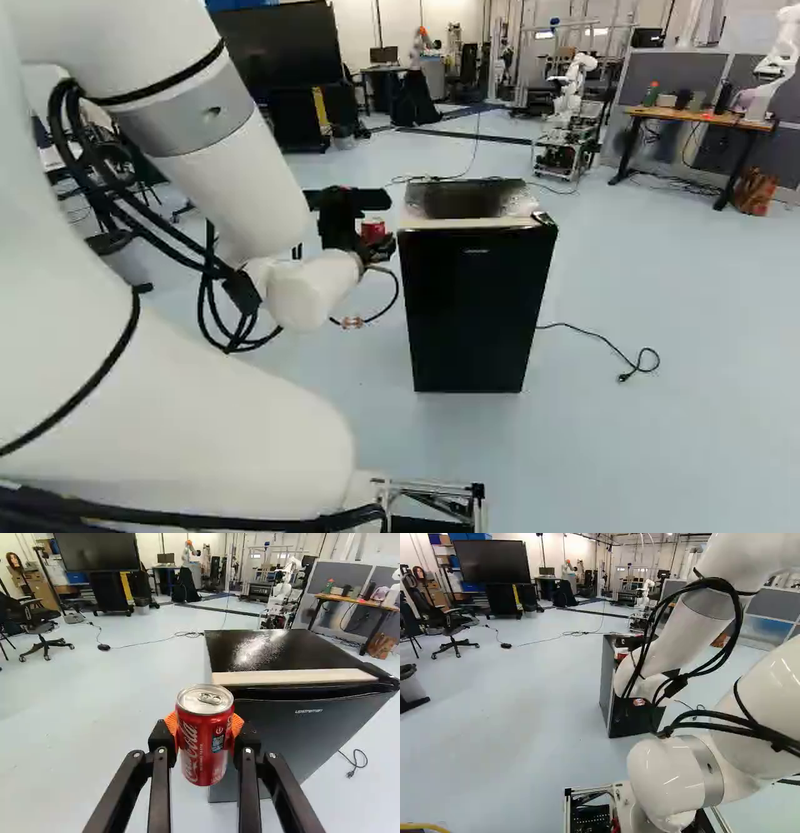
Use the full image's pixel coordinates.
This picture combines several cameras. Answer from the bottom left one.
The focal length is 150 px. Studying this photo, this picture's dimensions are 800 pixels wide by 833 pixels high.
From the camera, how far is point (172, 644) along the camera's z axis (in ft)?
8.098

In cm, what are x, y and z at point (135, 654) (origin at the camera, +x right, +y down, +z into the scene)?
(-101.9, -51.2, 216.3)

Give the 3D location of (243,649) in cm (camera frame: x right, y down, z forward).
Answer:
(12.6, -14.0, 51.0)

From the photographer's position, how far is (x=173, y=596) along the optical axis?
17.281ft

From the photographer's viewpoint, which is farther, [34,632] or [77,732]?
[34,632]

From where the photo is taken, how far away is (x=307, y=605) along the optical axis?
2.842 metres

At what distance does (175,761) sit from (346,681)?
18.05 inches

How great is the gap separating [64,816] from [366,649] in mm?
3968

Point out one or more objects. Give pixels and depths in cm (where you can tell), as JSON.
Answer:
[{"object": "red can", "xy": [205, 742]}, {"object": "black cord", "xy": [144, 642]}, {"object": "office chair", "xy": [36, 616], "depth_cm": 172.3}, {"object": "pale strip", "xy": [294, 677], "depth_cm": 37.7}]

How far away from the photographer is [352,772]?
970 mm

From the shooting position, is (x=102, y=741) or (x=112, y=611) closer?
(x=102, y=741)

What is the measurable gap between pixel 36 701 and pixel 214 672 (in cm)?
191.0

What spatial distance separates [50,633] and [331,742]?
434.5 centimetres

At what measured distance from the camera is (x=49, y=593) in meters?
3.645

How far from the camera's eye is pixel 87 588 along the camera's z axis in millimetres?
4067

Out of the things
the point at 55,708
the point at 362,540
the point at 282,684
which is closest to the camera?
the point at 282,684

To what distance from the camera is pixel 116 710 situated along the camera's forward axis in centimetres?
132.1

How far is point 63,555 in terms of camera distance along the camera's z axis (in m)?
2.744
